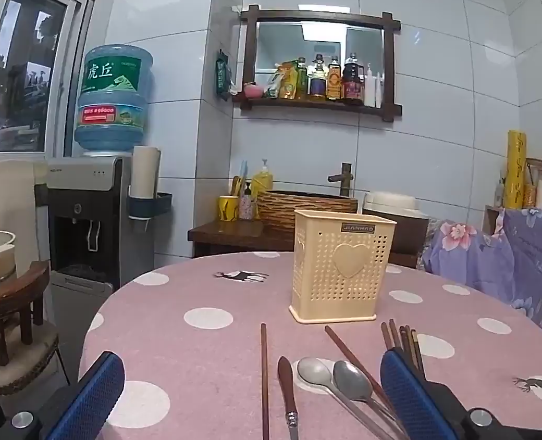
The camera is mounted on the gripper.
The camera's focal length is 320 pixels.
Operator: Which one is closer to the lens, pixel (330, 403) or pixel (253, 207), in this image?
Robot: Pixel (330, 403).
Operator: Could you tell me how far apart pixel (253, 207) and pixel (438, 238) really are? No need to be exact.
Robot: 76cm.
Operator: For this photo, is pixel (247, 128) or pixel (404, 210) closer to the camera?
Robot: Pixel (404, 210).
Operator: What's the depth of pixel (337, 203) in this frame? No need to be exact.
Robot: 107cm.
Operator: How much distance separates the camera from pixel (438, 238)? No need to be exact.
Robot: 99cm.
Operator: Find the distance between pixel (101, 220) and the camera. No need to be exact.
Robot: 91cm.
Operator: How far apart, point to point, are pixel (337, 203) and pixel (101, 220)? No need to be exact.
Robot: 77cm.
Operator: Any idea how far pixel (247, 128) is from pixel (330, 403)? No need to be exact.
Robot: 137cm.
